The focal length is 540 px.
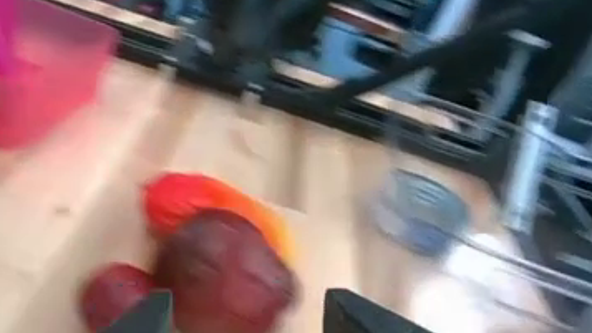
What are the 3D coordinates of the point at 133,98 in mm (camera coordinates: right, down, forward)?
(-179, -75, 579)

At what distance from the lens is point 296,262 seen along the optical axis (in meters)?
0.430

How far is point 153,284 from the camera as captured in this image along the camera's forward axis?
30.2cm

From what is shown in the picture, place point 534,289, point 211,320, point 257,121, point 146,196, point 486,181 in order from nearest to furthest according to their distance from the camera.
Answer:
point 211,320
point 146,196
point 534,289
point 257,121
point 486,181

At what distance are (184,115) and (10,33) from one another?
0.681 feet

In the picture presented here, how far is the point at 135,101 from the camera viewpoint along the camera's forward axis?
57.3cm

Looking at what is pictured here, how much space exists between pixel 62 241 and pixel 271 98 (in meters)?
0.377

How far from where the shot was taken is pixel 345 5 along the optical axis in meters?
0.386

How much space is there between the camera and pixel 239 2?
36.5 centimetres

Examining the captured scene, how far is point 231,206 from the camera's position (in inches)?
14.83

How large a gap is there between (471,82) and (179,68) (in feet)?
1.157

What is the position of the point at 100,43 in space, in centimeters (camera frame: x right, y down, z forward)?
(-18.9, -11.9, 50.7)

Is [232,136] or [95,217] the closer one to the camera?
[95,217]

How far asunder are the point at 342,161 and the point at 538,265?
0.729 ft

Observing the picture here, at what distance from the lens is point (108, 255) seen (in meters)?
0.359

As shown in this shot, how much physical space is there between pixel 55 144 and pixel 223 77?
0.266 m

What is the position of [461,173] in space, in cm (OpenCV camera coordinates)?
(20.1, 1.0, 71.1)

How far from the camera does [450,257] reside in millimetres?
524

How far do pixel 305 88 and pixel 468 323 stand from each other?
0.370 m

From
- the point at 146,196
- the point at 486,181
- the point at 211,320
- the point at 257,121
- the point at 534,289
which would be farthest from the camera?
the point at 486,181

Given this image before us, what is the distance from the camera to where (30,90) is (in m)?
0.402

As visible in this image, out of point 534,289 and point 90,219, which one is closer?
point 90,219

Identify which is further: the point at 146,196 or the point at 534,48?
the point at 534,48
